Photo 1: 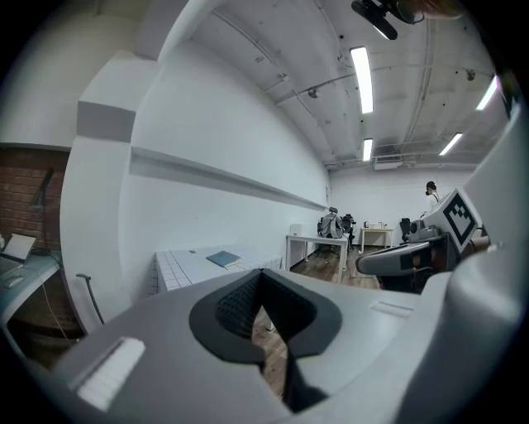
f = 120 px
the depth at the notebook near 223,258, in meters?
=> 0.79 metres
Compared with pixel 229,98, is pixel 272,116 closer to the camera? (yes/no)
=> No
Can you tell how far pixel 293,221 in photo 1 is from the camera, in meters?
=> 2.31 metres
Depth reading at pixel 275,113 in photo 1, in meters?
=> 1.79 metres
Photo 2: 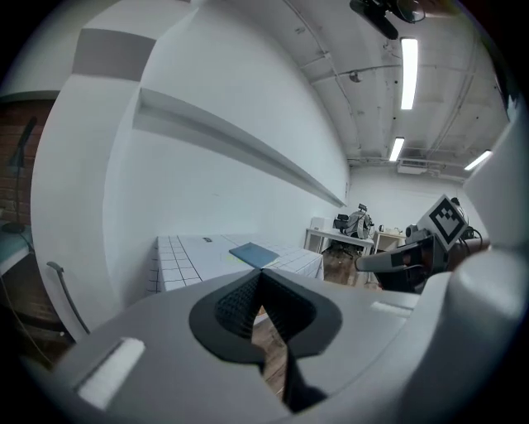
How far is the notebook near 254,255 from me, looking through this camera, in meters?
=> 0.58 metres
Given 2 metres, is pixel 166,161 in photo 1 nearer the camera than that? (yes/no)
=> Yes
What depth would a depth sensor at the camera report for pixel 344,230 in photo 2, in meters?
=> 1.66 metres
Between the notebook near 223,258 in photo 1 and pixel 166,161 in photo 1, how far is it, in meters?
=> 0.83 metres
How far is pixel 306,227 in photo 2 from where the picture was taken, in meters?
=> 1.81 metres
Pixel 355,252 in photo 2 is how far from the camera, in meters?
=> 2.91 metres
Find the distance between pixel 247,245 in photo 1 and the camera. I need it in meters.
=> 1.42 metres
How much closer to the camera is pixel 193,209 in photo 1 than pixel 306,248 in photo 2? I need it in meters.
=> 0.92 metres
